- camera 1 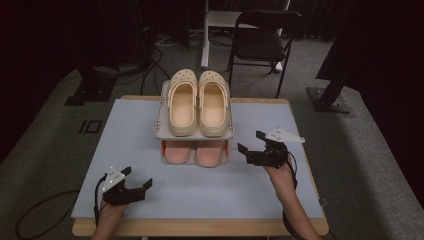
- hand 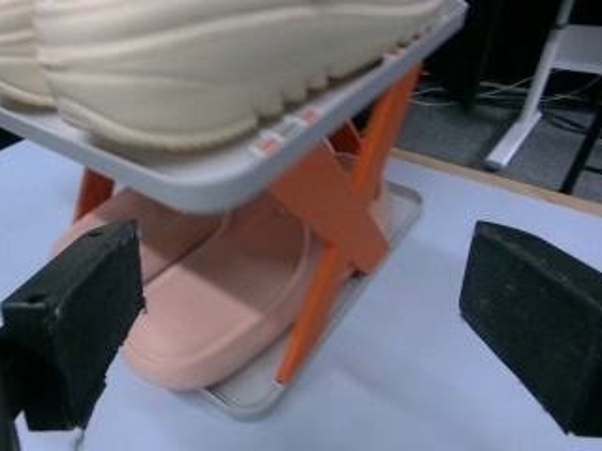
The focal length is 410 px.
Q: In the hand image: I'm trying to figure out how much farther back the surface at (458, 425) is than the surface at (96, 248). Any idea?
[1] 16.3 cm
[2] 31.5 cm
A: 1
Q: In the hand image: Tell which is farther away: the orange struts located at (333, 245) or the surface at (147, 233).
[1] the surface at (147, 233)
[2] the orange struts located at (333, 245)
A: 1
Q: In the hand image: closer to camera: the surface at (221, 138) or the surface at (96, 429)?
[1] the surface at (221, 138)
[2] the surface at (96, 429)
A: 1
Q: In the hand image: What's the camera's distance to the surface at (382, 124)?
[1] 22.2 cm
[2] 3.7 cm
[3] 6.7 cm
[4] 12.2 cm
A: 1
